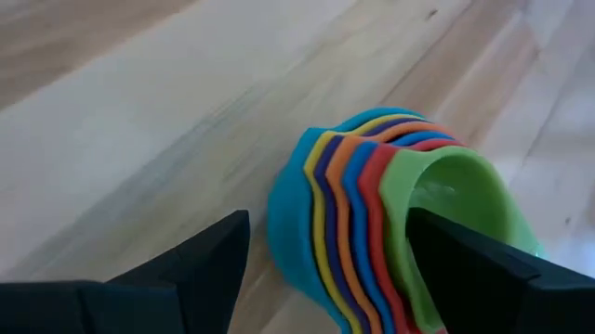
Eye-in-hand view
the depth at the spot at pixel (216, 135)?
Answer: 13.8 cm.
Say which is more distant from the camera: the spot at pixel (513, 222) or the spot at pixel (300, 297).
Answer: The spot at pixel (300, 297).
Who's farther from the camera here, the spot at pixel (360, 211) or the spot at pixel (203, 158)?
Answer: The spot at pixel (203, 158).
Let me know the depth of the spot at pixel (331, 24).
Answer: 17.2 cm.
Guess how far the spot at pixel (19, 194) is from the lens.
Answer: 10.6 cm.
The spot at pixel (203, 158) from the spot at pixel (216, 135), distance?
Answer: 1.2 cm.
